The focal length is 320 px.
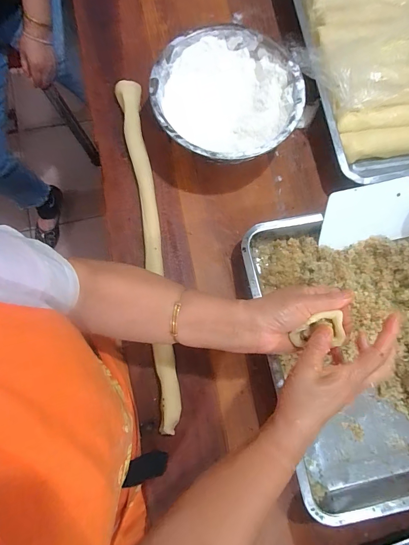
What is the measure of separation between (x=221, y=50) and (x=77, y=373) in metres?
0.52

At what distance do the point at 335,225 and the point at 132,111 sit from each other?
37.5 cm

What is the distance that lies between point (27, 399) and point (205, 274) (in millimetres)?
333

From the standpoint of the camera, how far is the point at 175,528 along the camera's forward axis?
30.8 cm

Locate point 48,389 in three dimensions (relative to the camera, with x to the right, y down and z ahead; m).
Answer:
(-0.105, 0.079, 0.217)

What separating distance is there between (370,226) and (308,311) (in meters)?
0.23

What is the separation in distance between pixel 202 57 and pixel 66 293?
43.1cm

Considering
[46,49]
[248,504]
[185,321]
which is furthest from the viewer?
[46,49]

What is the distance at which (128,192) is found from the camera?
52.6 centimetres

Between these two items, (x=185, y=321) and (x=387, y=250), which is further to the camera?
(x=387, y=250)

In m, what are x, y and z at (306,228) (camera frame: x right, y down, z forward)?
(0.155, -0.067, 0.495)

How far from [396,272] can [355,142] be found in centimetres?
21.7

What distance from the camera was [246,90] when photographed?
533mm

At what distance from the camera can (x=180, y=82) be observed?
51.4 cm

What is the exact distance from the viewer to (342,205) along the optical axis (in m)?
0.47

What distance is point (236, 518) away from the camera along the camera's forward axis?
29.0cm

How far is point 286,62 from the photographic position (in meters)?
0.49

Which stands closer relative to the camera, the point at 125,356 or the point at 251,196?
the point at 125,356

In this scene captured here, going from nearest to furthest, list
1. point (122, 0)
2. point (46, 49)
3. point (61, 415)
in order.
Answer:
point (61, 415) → point (122, 0) → point (46, 49)

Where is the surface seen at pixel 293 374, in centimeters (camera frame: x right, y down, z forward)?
(8.9, 10.1, 32.1)

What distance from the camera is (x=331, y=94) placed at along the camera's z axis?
1.596ft

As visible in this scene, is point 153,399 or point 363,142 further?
point 363,142

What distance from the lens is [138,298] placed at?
36.2 cm
